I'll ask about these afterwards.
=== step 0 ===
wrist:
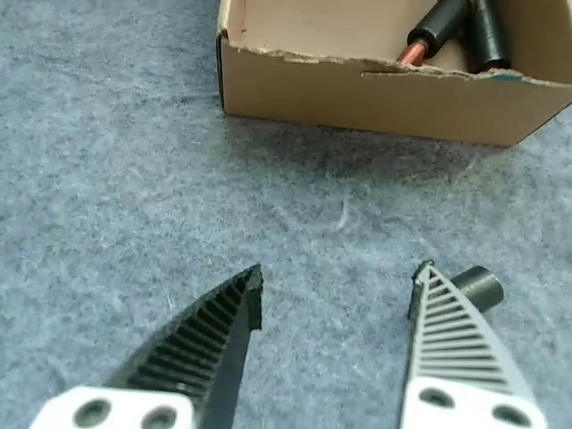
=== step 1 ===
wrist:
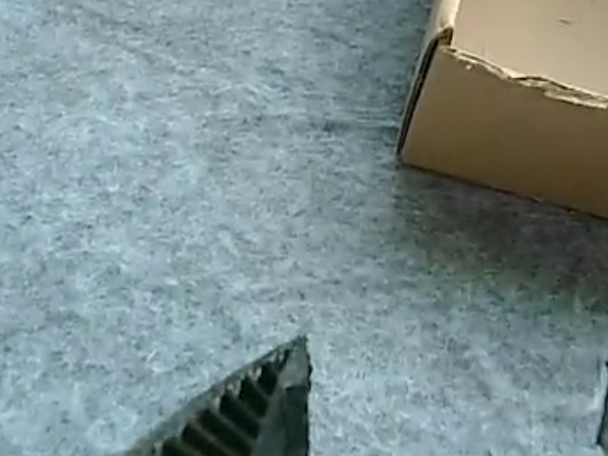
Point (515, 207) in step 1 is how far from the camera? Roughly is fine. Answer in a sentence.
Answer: The z-distance from the camera to point (515, 207) in step 1 is 20 cm.
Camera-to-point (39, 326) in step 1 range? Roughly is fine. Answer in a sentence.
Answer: The image puts point (39, 326) in step 1 at a depth of 18 cm.
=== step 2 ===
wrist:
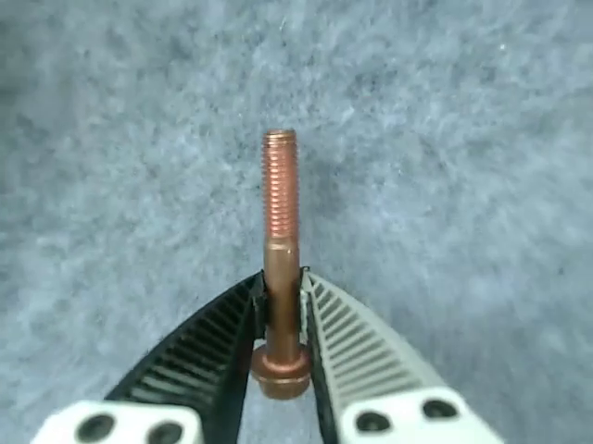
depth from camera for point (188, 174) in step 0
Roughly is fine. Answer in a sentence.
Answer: Looking through the camera, point (188, 174) in step 0 is about 18 cm away.
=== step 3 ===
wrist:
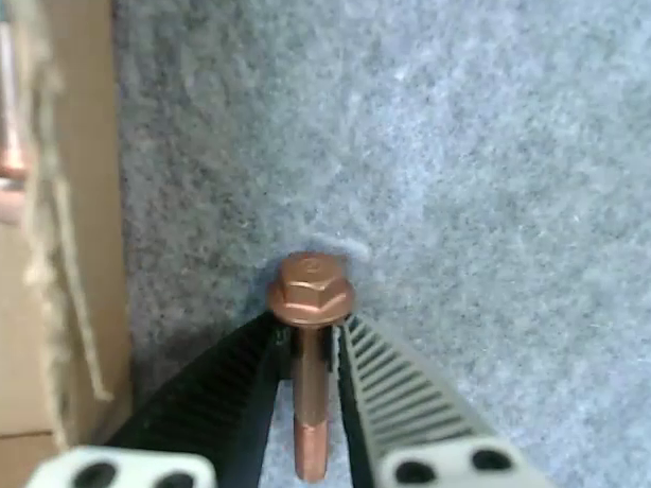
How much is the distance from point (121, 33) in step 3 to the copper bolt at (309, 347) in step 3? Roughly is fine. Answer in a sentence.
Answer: The distance from point (121, 33) in step 3 to the copper bolt at (309, 347) in step 3 is 8 cm.
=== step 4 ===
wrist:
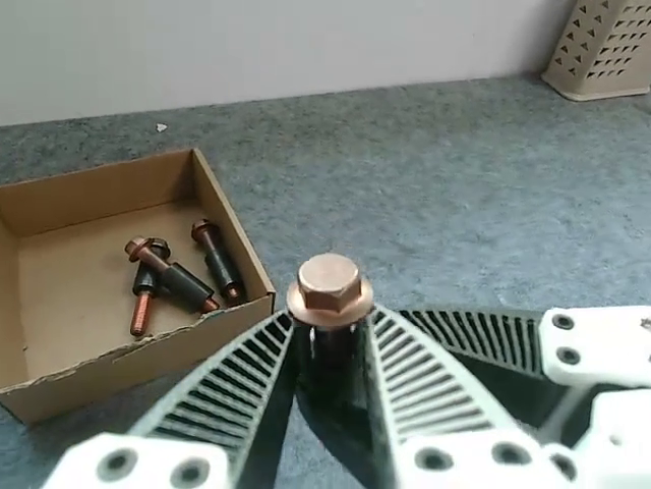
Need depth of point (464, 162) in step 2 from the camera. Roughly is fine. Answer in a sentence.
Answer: The distance between the camera and point (464, 162) in step 2 comes out to 12 cm.
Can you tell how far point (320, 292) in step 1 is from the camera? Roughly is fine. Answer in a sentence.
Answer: From the lens, point (320, 292) in step 1 is about 19 cm away.
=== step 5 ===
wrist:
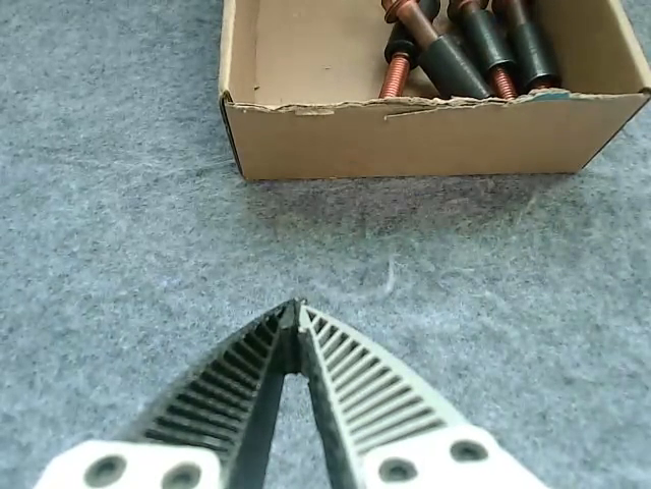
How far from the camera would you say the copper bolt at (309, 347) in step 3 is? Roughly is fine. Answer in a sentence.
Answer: From the lens, the copper bolt at (309, 347) in step 3 is about 11 cm away.
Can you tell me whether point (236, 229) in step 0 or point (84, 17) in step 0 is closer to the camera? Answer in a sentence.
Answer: Of point (236, 229) in step 0 and point (84, 17) in step 0, the one in front from the camera's view is point (236, 229) in step 0.
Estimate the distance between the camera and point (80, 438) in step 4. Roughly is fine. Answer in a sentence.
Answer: Point (80, 438) in step 4 sits 26 cm from the camera.
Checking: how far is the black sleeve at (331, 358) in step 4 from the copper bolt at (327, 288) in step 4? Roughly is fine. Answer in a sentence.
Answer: The distance separating the black sleeve at (331, 358) in step 4 and the copper bolt at (327, 288) in step 4 is roughly 2 cm.
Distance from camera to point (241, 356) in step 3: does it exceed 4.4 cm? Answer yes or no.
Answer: Yes.
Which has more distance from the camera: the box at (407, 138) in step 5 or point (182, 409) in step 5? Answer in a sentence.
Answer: Comparing point (182, 409) in step 5 with the box at (407, 138) in step 5, the object at greater depth is the box at (407, 138) in step 5.
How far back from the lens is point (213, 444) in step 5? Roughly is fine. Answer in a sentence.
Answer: From the lens, point (213, 444) in step 5 is about 8 cm away.
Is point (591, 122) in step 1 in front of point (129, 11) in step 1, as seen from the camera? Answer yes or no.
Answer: Yes.
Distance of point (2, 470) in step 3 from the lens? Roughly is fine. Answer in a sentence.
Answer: The z-distance from the camera to point (2, 470) in step 3 is 11 cm.
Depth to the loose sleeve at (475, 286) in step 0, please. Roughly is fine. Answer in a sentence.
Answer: The camera sees the loose sleeve at (475, 286) in step 0 at a depth of 16 cm.
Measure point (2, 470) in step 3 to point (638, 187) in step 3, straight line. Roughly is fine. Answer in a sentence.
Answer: In the real scene, point (2, 470) in step 3 and point (638, 187) in step 3 are separated by 17 cm, point to point.
